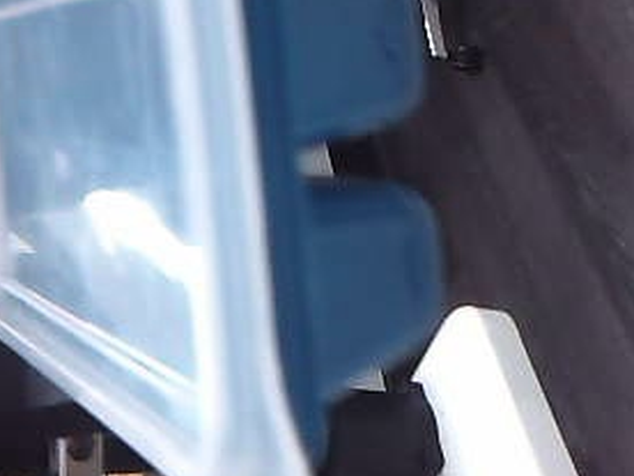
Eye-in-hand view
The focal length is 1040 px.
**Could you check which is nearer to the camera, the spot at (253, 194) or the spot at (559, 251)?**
The spot at (253, 194)

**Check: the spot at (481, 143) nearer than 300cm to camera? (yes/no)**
Yes

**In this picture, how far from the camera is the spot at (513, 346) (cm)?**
54cm

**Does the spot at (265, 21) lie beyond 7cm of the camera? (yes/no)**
Yes

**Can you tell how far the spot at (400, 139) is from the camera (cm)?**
252cm

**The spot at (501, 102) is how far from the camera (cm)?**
208cm

